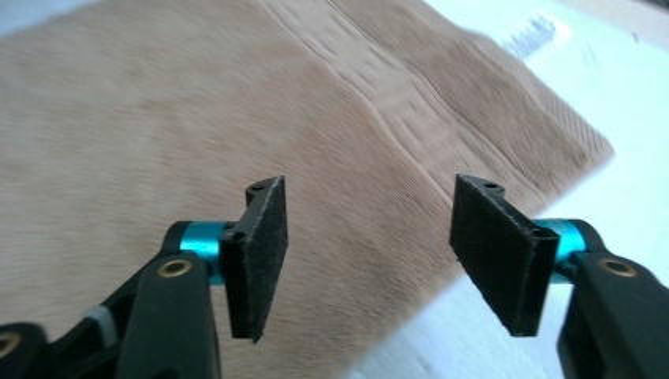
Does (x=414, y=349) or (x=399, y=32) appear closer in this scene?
(x=414, y=349)

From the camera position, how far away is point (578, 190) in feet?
0.581

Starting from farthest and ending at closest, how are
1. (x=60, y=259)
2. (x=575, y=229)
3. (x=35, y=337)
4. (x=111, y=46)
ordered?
(x=111, y=46) → (x=60, y=259) → (x=575, y=229) → (x=35, y=337)

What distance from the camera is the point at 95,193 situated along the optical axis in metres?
0.189

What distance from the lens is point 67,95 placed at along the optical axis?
0.754 feet

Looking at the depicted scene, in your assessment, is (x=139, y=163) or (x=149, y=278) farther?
(x=139, y=163)

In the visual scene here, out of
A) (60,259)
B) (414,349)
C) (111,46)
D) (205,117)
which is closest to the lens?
(414,349)

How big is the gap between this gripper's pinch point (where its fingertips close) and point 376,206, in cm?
6.6

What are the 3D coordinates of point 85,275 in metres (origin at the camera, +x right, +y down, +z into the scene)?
(-0.121, 0.042, 0.166)

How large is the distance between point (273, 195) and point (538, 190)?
148 millimetres

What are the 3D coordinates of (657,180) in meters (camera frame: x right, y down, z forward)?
(0.169, -0.004, 0.178)

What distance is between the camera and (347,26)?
0.820ft

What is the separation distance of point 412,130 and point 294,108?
73mm

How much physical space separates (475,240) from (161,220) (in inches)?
6.08

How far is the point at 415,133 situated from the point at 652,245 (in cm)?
12.5

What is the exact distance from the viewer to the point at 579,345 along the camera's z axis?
0.065 metres

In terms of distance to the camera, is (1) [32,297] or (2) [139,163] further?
(2) [139,163]

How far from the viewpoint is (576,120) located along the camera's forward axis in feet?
0.655

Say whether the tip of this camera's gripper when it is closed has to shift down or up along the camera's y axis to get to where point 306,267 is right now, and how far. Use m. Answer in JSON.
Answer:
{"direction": "down", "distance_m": 0.031}

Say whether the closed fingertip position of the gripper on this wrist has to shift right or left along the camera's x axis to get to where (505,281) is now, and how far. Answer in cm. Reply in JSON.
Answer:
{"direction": "right", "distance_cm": 3.0}

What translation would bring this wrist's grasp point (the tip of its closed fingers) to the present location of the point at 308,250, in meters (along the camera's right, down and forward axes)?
(-0.021, 0.023, 0.054)

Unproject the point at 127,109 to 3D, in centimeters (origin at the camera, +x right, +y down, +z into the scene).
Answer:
(-13.3, -5.1, 22.0)

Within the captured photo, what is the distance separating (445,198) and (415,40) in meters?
0.125

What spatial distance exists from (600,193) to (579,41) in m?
0.122

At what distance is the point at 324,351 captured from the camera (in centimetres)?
14.4

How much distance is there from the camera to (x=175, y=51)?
0.246 m

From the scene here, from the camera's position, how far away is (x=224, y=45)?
0.807ft
